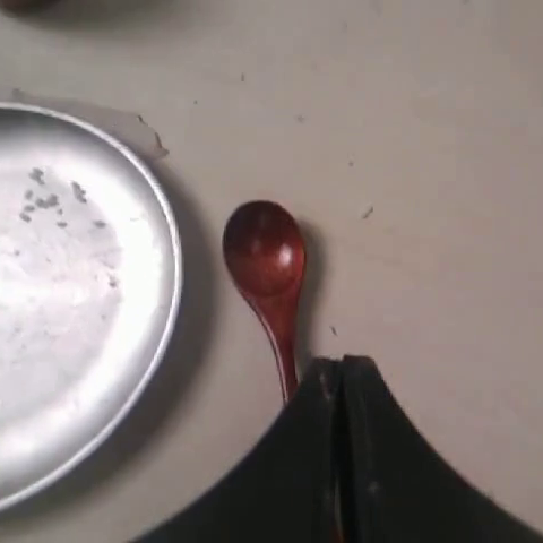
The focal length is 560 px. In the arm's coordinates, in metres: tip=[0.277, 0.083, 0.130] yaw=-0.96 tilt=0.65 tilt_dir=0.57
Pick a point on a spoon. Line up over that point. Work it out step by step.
Spoon: pixel (263, 243)
Where the gripper would land: (327, 407)
Error right in the image ≈ -0.033 m
Error up in the image ≈ 0.077 m
Image right, in the arm's axes = (cos(yaw), sin(yaw)) = (cos(-0.96), sin(-0.96)) = (0.574, -0.819)
Image up, in the arm's axes = (-sin(yaw), cos(yaw)) = (0.819, 0.574)
Move = error right × image right + error up × image up = -0.033 × (0.574, -0.819) + 0.077 × (0.819, 0.574) = (0.044, 0.071) m
Target = tip + move = (0.277, 0.083) + (0.044, 0.071) = (0.321, 0.154) m
Length of the move = √(0.044² + 0.071²) = 0.084 m
Lined up already (within 0.02 m)? 0.084 ≥ 0.02, so no
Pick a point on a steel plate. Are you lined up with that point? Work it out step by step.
Steel plate: pixel (84, 249)
Where the gripper would land: (327, 407)
Error right in the image ≈ -0.121 m
Error up in the image ≈ 0.073 m
Image right, in the arm's axes = (cos(yaw), sin(yaw)) = (cos(-0.96), sin(-0.96)) = (0.574, -0.819)
Image up, in the arm's axes = (-sin(yaw), cos(yaw)) = (0.819, 0.574)
Move = error right × image right + error up × image up = -0.121 × (0.574, -0.819) + 0.073 × (0.819, 0.574) = (-0.010, 0.141) m
Target = tip + move = (0.277, 0.083) + (-0.010, 0.141) = (0.267, 0.224) m
Length of the move = √((-0.010)² + 0.141²) = 0.141 m
Lined up (within 0.02 m)? 0.141 ≥ 0.02, so no
